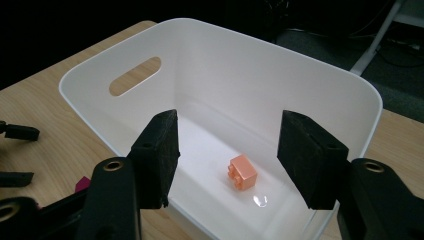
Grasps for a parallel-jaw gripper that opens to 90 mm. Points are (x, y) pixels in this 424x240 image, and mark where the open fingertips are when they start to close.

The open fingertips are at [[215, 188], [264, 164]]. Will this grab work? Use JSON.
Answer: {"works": true}

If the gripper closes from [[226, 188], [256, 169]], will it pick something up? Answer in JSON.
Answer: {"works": true}

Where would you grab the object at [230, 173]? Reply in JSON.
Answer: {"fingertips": [[222, 164], [264, 191]]}

